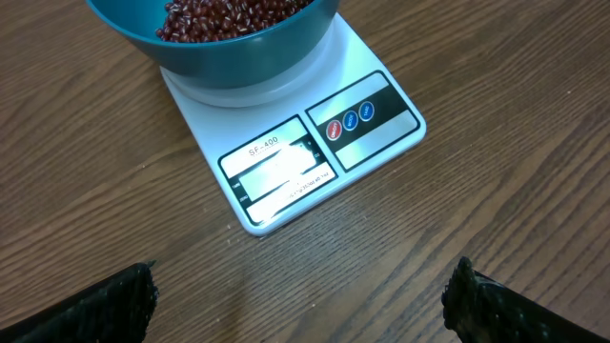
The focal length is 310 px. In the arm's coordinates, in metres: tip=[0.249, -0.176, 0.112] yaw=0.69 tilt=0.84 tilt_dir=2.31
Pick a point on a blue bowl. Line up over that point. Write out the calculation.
Blue bowl: at (232, 63)
Spot straight below the gripper: (314, 289)
Gap right in the image: about -0.042 m
Gap up in the image: about 0.115 m
Image right, in the arm's axes = (cos(yaw), sin(yaw)) = (cos(0.69), sin(0.69)) = (0.771, 0.637)
Image up, in the arm's axes = (-sin(yaw), cos(yaw)) = (-0.637, 0.771)
Move = gap right * image right + gap up * image up = -0.042 * (0.771, 0.637) + 0.115 * (-0.637, 0.771) = (-0.106, 0.062) m
Target = tip + move = (0.249, -0.176) + (-0.106, 0.062) = (0.143, -0.114) m
Length of the move = sqrt((-0.106)^2 + 0.062^2) = 0.123 m
Already lined up (within 0.02 m)? 0.123 >= 0.02, so no
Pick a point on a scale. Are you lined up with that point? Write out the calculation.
Scale: at (297, 132)
Spot straight below the gripper: (314, 289)
Gap right in the image: about -0.011 m
Gap up in the image: about 0.106 m
Image right, in the arm's axes = (cos(yaw), sin(yaw)) = (cos(0.69), sin(0.69)) = (0.771, 0.637)
Image up, in the arm's axes = (-sin(yaw), cos(yaw)) = (-0.637, 0.771)
Move = gap right * image right + gap up * image up = -0.011 * (0.771, 0.637) + 0.106 * (-0.637, 0.771) = (-0.076, 0.075) m
Target = tip + move = (0.249, -0.176) + (-0.076, 0.075) = (0.173, -0.101) m
Length of the move = sqrt((-0.076)^2 + 0.075^2) = 0.107 m
Lined up (within 0.02 m)? 0.107 >= 0.02, so no
